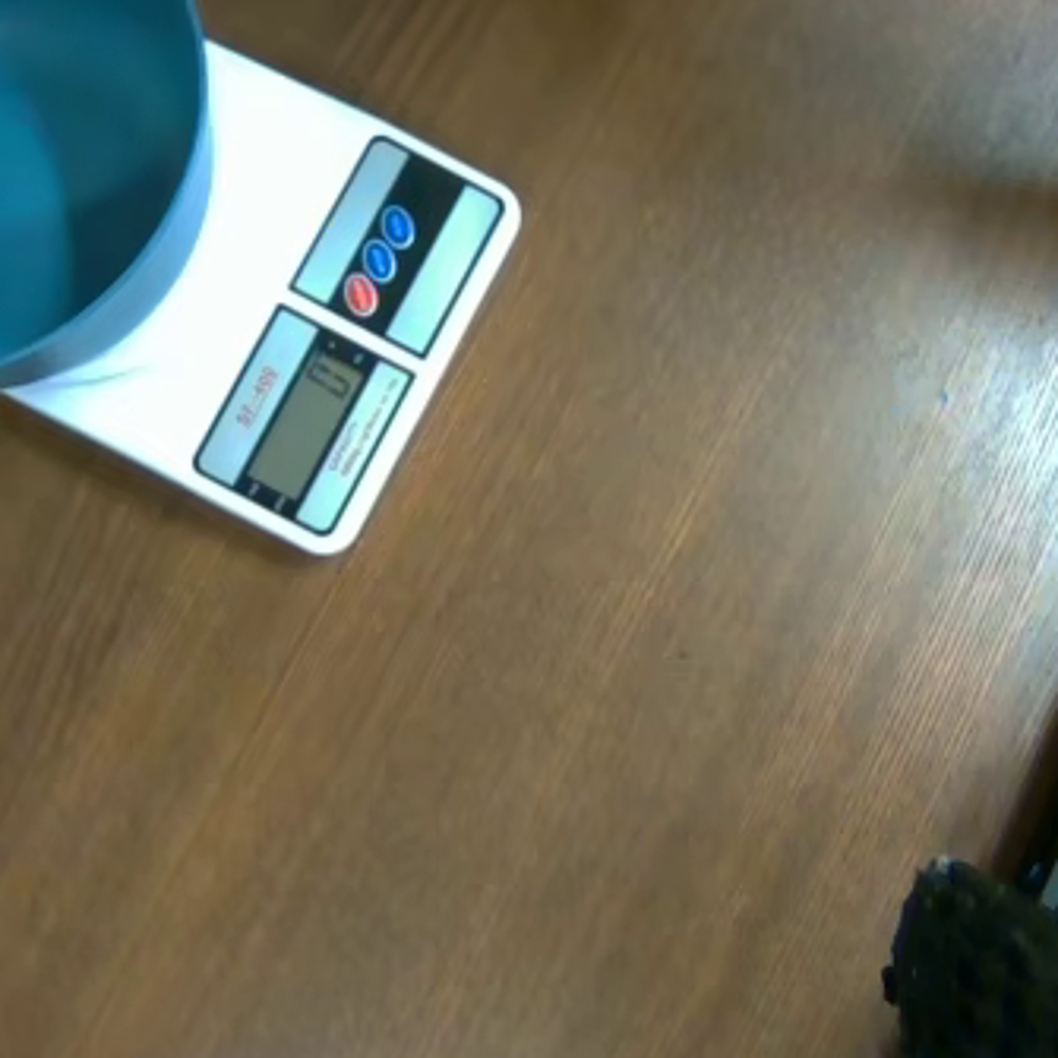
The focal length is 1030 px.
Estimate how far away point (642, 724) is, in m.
0.366
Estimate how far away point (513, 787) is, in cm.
36.4
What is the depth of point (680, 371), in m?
0.383
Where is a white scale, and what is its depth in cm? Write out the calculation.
Pixel: (263, 390)
Edges: (176, 481), (368, 118)
Span in the image = sqrt((368 - 176)**2 + (481 - 118)**2) = 411 px
Physical span ~ 15.1 cm
Depth = focal length * physical span / span in the image = 1030 * 15.1 / 411 = 37.8 cm
